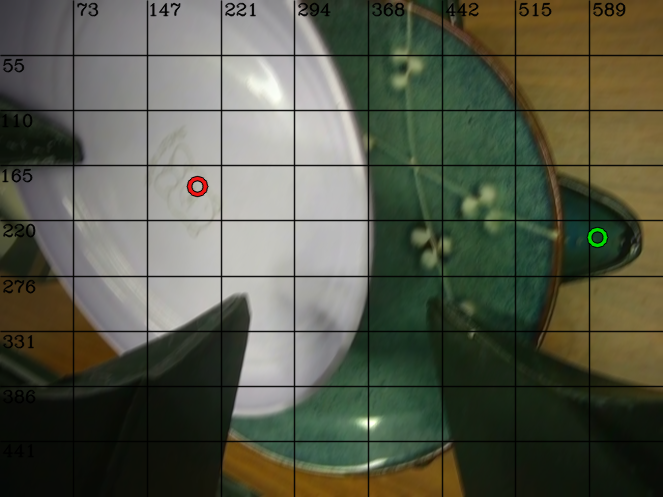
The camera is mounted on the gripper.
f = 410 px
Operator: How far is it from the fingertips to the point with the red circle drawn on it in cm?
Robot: 8.1
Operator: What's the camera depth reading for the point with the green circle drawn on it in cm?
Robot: 15.1
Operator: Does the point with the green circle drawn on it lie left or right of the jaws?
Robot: right
